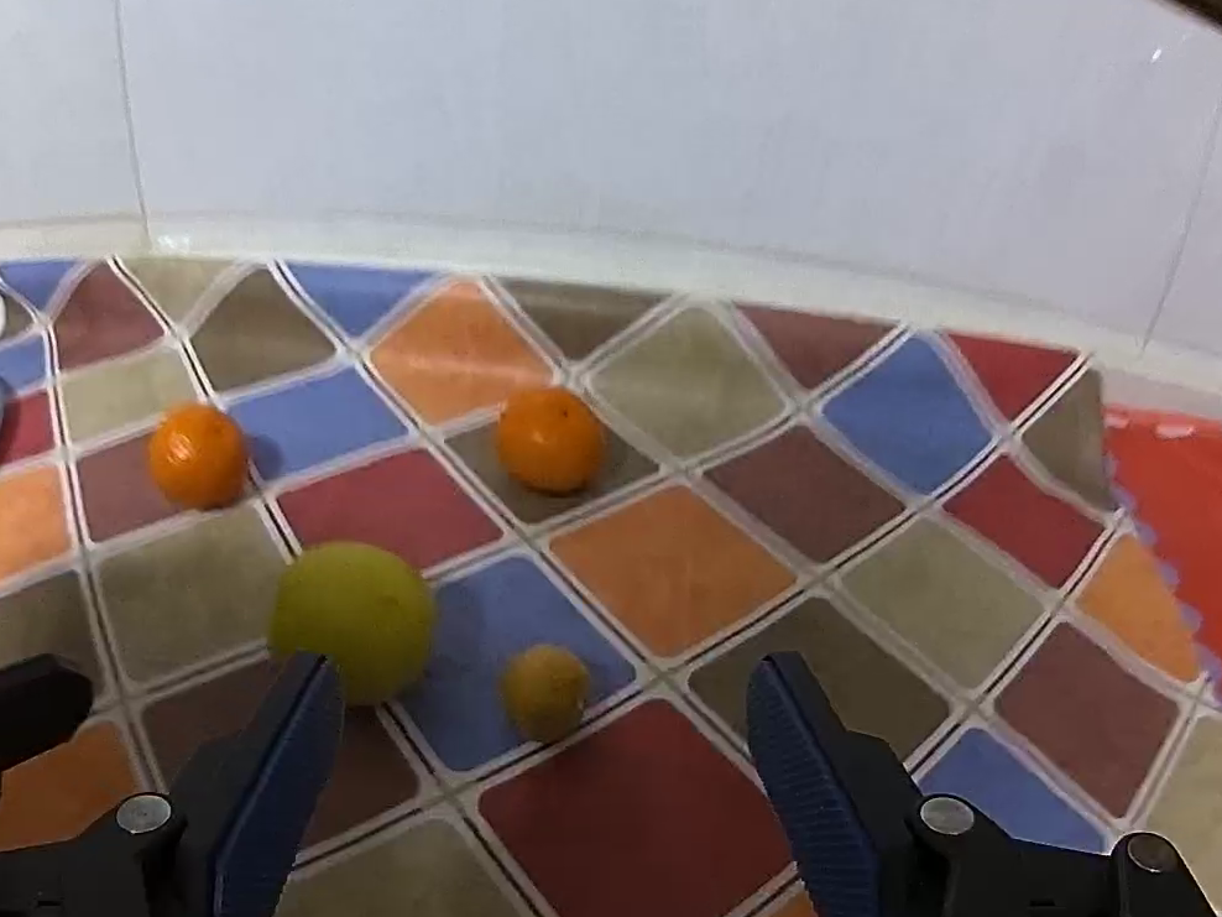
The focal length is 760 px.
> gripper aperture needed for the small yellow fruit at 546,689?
2.5 cm
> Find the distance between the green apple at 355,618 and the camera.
20.7 cm
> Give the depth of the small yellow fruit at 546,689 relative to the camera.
20.7 cm
